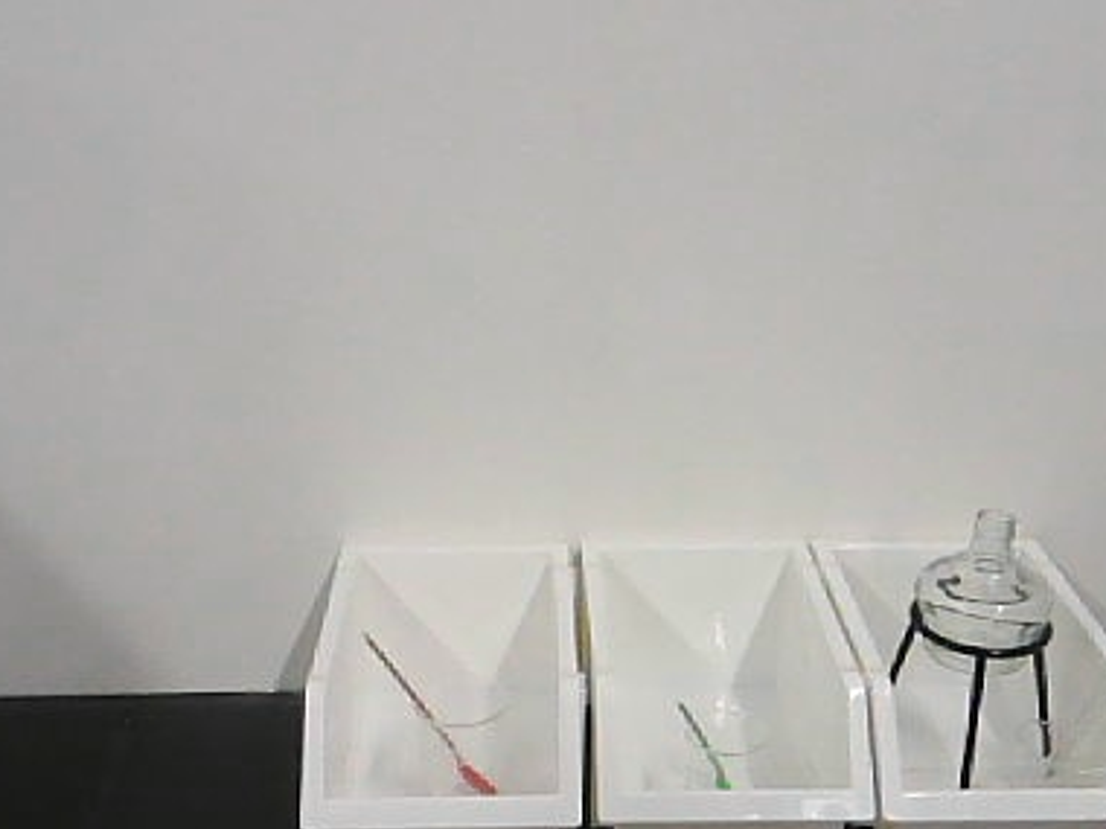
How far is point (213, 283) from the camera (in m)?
0.891
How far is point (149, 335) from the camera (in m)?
0.902
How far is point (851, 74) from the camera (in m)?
0.857
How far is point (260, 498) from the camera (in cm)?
94.9
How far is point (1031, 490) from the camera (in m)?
0.969
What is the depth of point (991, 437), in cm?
95.0
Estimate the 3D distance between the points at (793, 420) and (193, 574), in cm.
41.5
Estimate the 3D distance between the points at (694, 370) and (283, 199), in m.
0.278
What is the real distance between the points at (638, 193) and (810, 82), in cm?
12.0
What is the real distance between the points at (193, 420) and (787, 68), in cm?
43.0
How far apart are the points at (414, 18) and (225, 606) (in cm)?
40.4
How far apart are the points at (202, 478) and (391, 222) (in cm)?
21.1
